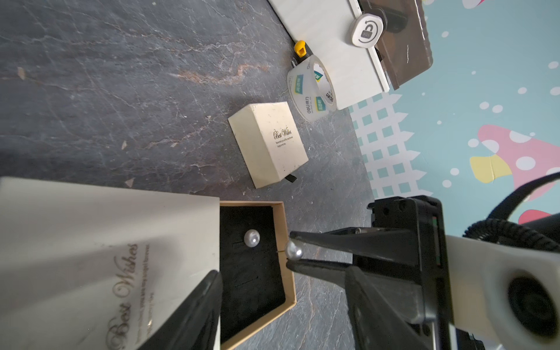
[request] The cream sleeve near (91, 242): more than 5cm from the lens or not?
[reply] Yep
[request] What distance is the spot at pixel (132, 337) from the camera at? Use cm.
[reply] 8.7
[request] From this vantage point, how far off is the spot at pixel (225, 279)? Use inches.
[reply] 5.6
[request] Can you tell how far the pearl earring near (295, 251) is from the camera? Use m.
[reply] 0.129
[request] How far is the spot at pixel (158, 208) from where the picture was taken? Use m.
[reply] 0.108
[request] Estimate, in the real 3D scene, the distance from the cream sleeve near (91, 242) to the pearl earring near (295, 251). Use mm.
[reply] 104
